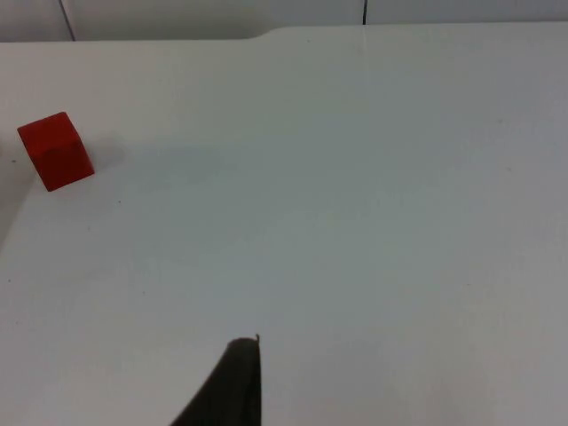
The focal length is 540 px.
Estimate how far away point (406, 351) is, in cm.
42.3
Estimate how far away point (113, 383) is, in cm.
41.4
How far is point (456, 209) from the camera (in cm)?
51.6
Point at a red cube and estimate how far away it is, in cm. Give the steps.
Pixel: (51, 141)
Opposite edges: (42, 119), (70, 182)
Size in pixels = √((70 - 42)² + (182 - 119)²) = 69 px
Physical size ≈ 6.7 cm
Depth = focal length × physical size / size in pixels = 540 × 6.7 / 69 = 52.4 cm
